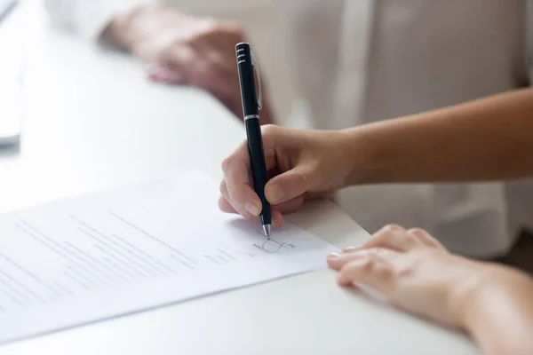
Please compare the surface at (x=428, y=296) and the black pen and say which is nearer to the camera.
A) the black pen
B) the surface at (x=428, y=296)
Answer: B
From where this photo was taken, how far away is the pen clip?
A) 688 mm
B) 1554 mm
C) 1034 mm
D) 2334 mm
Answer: A
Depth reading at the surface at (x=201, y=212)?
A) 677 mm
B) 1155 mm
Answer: A
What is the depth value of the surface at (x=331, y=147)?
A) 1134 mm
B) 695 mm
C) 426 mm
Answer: B
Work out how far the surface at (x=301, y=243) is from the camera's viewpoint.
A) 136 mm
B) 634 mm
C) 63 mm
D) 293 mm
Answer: B
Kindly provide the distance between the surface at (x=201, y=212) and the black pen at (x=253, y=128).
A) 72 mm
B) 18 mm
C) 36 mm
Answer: A
